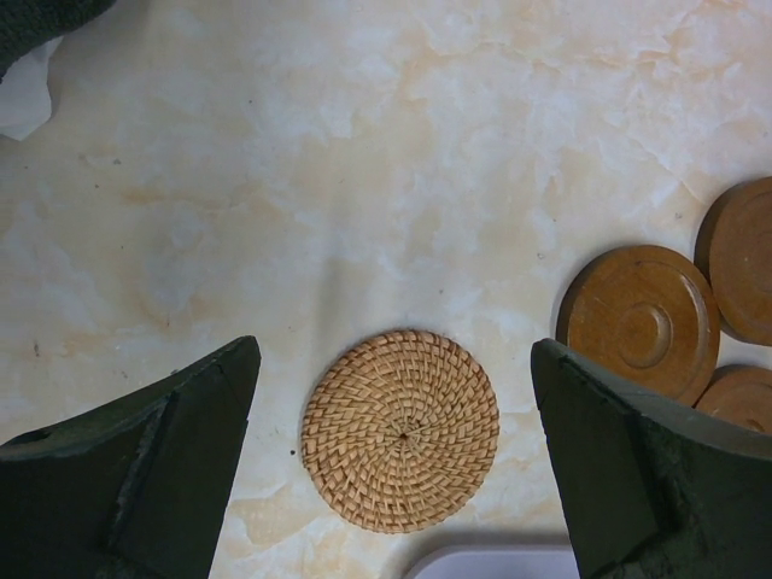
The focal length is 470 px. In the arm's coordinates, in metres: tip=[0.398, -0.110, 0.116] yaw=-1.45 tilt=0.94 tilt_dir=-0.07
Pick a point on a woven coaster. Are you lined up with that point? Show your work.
Woven coaster: at (401, 421)
Spot straight below the gripper: (352, 336)
Gap right in the image ≈ 0.026 m
Gap up in the image ≈ -0.044 m
Image right, in the arm's axes = (cos(yaw), sin(yaw)) = (cos(-1.45), sin(-1.45)) = (0.121, -0.993)
Image up, in the arm's axes = (-sin(yaw), cos(yaw)) = (0.993, 0.121)
Move = gap right × image right + gap up × image up = 0.026 × (0.121, -0.993) + (-0.044) × (0.993, 0.121) = (-0.041, -0.031) m
Goal = tip + move = (0.398, -0.110) + (-0.041, -0.031) = (0.357, -0.141) m
Length of the move = √((-0.041)² + (-0.031)²) = 0.051 m
Lined up (within 0.02 m)? 0.051 ≥ 0.02, so no
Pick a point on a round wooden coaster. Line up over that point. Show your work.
Round wooden coaster: at (639, 313)
Spot straight below the gripper: (352, 336)
Gap right in the image ≈ 0.172 m
Gap up in the image ≈ 0.011 m
Image right, in the arm's axes = (cos(yaw), sin(yaw)) = (cos(-1.45), sin(-1.45)) = (0.121, -0.993)
Image up, in the arm's axes = (-sin(yaw), cos(yaw)) = (0.993, 0.121)
Move = gap right × image right + gap up × image up = 0.172 × (0.121, -0.993) + 0.011 × (0.993, 0.121) = (0.032, -0.169) m
Goal = tip + move = (0.398, -0.110) + (0.032, -0.169) = (0.430, -0.279) m
Length of the move = √(0.032² + (-0.169)²) = 0.172 m
Lined up to begin with (within 0.02 m)? 0.172 ≥ 0.02, so no
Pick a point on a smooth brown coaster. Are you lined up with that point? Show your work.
Smooth brown coaster: at (738, 398)
Spot straight below the gripper: (352, 336)
Gap right in the image ≈ 0.245 m
Gap up in the image ≈ -0.043 m
Image right, in the arm's axes = (cos(yaw), sin(yaw)) = (cos(-1.45), sin(-1.45)) = (0.121, -0.993)
Image up, in the arm's axes = (-sin(yaw), cos(yaw)) = (0.993, 0.121)
Move = gap right × image right + gap up × image up = 0.245 × (0.121, -0.993) + (-0.043) × (0.993, 0.121) = (-0.013, -0.248) m
Goal = tip + move = (0.398, -0.110) + (-0.013, -0.248) = (0.385, -0.358) m
Length of the move = √((-0.013)² + (-0.248)²) = 0.248 m
Lined up (within 0.02 m)? 0.248 ≥ 0.02, so no
